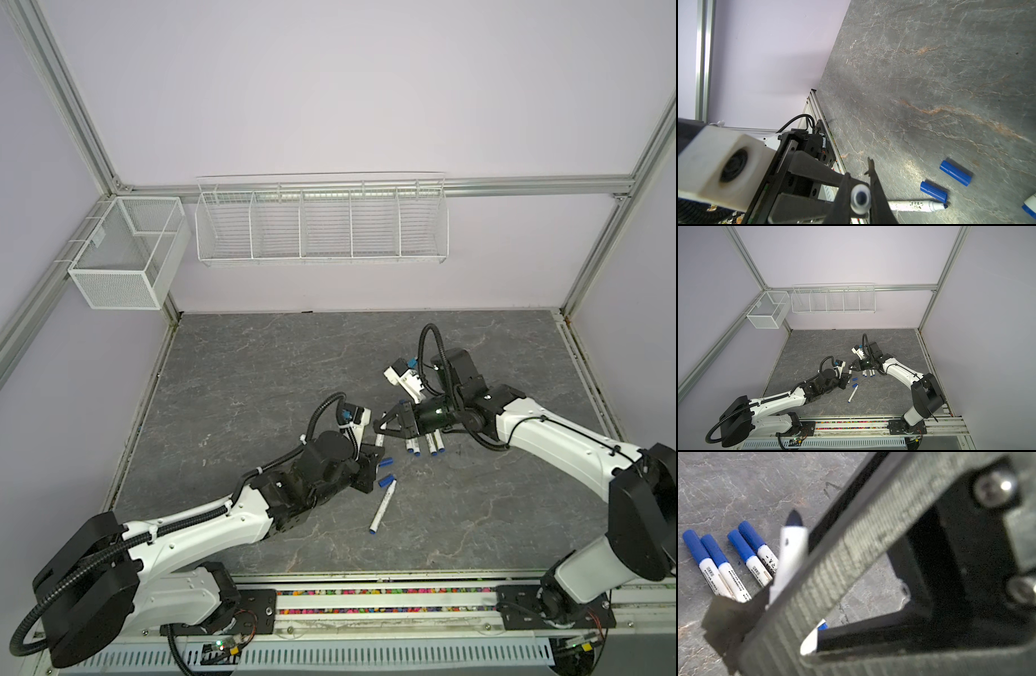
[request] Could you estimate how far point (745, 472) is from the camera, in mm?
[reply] 374
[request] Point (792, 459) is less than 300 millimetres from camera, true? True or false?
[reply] false
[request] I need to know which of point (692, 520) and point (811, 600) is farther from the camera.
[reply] point (692, 520)
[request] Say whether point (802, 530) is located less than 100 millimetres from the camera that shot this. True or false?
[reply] true
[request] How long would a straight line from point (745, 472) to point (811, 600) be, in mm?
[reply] 355
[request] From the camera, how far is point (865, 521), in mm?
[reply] 64
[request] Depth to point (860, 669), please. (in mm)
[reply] 69
